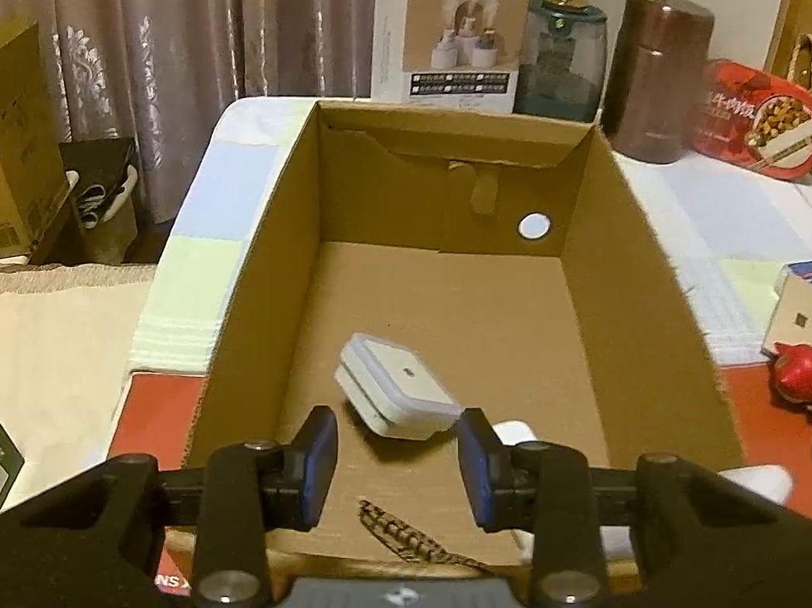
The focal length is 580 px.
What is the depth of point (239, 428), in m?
0.253
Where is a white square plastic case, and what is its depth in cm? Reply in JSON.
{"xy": [397, 392], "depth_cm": 30.8}
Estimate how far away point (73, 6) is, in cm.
128.2
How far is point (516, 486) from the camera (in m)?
0.100
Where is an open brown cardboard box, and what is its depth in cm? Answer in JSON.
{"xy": [641, 282], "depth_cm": 31.7}
